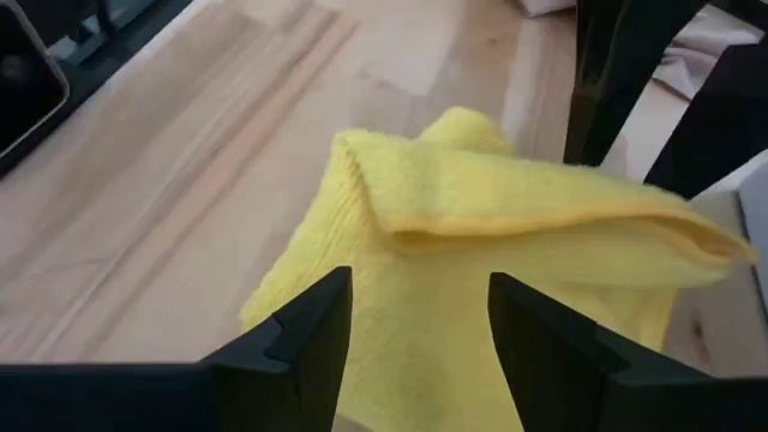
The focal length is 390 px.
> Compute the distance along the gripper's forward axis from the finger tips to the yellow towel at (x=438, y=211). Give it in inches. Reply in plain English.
1.0 inches.
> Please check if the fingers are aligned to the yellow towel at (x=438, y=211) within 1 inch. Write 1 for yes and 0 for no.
1
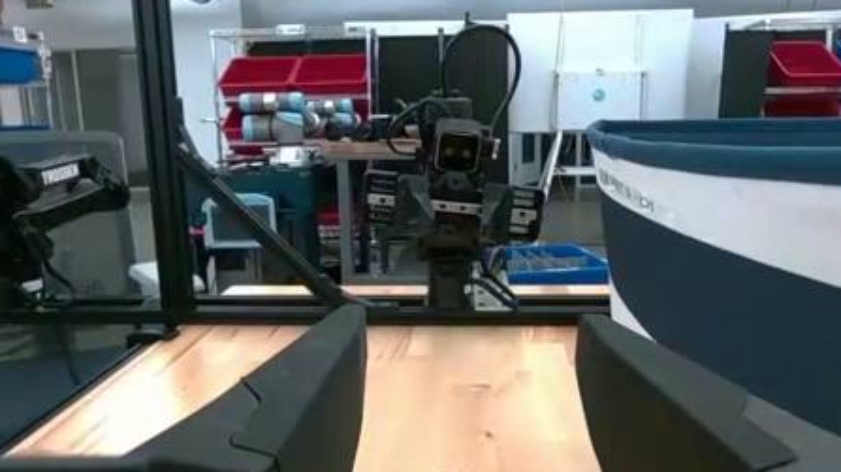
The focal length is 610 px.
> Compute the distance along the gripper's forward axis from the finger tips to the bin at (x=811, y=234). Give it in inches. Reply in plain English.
2.6 inches.
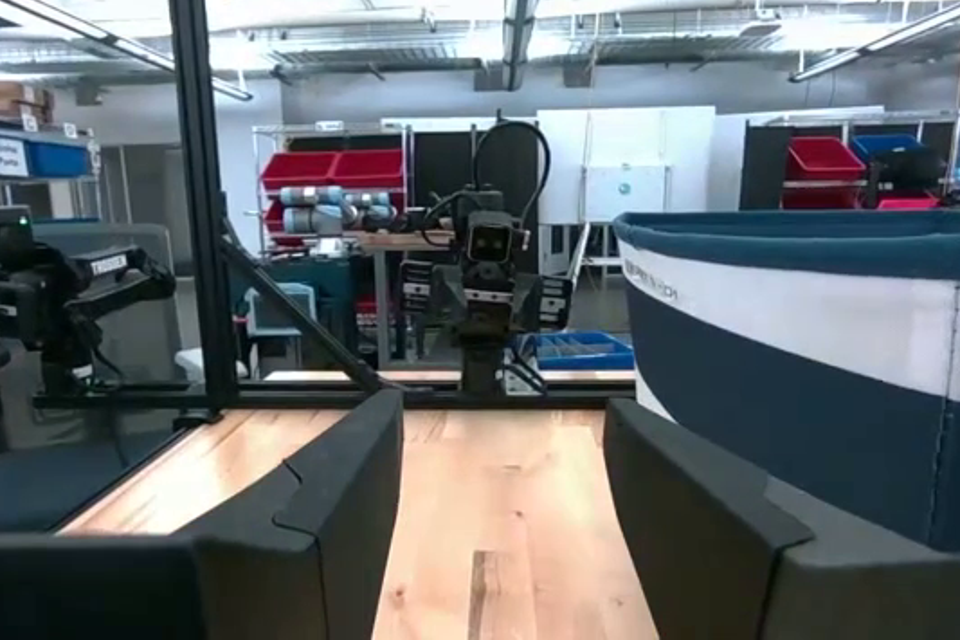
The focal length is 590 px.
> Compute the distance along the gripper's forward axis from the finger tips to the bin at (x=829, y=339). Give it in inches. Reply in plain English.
2.5 inches.
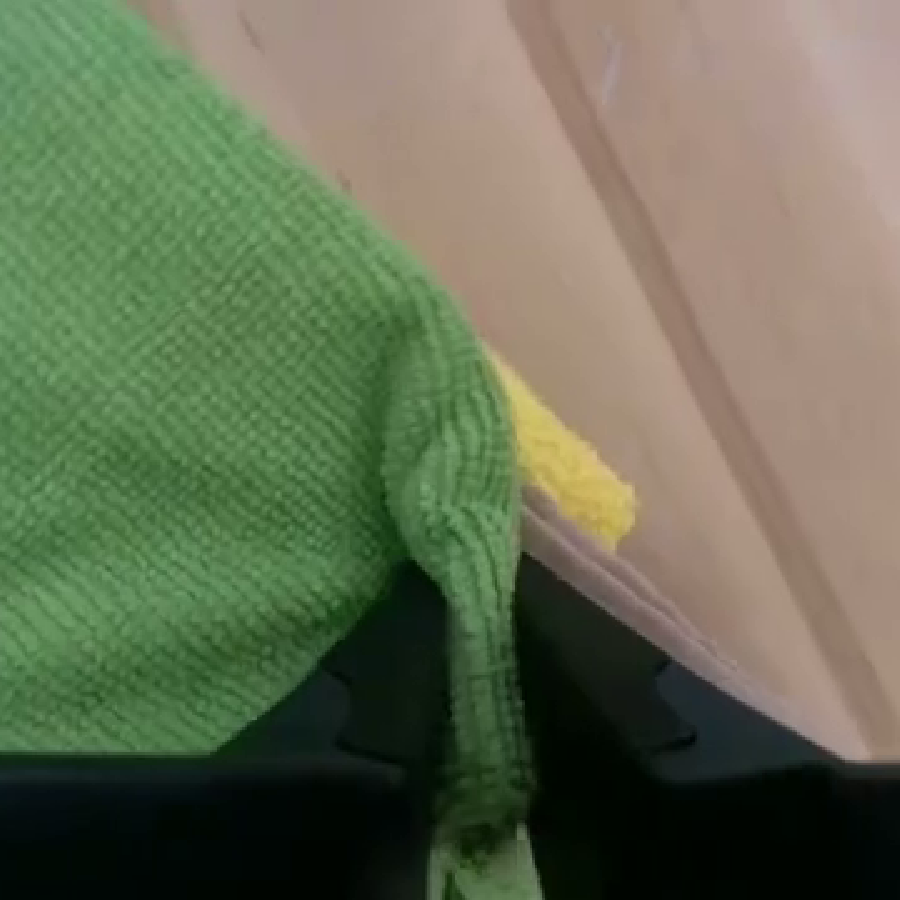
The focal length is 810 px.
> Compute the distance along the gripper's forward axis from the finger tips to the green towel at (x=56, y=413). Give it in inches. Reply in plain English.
0.5 inches.
